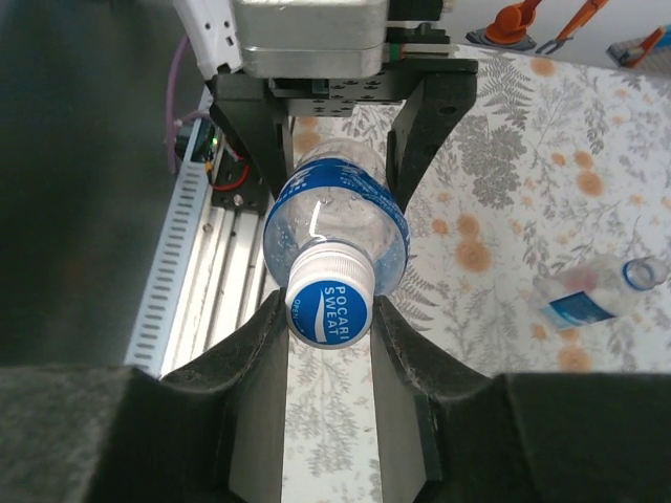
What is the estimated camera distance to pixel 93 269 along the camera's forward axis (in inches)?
18.82

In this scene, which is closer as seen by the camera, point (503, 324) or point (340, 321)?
point (340, 321)

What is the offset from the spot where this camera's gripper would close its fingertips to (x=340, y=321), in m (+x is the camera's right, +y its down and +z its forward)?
(0.003, 0.004, -0.016)

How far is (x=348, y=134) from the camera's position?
0.579 meters

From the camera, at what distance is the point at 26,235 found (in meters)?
0.486

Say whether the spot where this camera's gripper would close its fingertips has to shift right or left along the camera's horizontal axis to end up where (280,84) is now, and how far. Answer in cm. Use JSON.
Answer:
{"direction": "left", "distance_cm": 2.7}

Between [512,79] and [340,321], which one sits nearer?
[340,321]

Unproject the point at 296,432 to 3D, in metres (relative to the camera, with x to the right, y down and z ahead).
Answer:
(-0.008, 0.033, 0.075)

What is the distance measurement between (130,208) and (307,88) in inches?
15.34

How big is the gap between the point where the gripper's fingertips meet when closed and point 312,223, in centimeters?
3.2

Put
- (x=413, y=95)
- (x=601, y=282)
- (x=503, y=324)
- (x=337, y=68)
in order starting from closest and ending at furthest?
(x=337, y=68)
(x=413, y=95)
(x=601, y=282)
(x=503, y=324)

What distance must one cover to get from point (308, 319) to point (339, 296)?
0.059ft

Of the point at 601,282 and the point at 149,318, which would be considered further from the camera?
the point at 149,318

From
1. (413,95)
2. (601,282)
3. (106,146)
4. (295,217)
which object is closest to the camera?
(295,217)

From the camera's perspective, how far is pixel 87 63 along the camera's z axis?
1.917 ft

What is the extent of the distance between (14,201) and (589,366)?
0.724m

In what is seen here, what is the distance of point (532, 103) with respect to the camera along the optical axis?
63.1 centimetres

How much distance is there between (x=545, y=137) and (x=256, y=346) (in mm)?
638

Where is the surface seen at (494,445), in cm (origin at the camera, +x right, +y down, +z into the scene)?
(1.2, 1.5, 3.1)

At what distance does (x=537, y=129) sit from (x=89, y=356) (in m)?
0.662

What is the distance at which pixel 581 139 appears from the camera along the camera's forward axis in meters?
0.613

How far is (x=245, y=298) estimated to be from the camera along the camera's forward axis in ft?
1.591

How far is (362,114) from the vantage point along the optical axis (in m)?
0.593

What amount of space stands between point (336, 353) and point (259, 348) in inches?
15.28

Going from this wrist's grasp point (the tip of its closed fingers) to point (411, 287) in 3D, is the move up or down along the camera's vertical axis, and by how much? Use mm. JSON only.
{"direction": "down", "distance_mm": 27}

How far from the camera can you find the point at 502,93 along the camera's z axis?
0.632 m

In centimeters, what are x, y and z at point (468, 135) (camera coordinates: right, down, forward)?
(19.0, -16.6, 59.7)
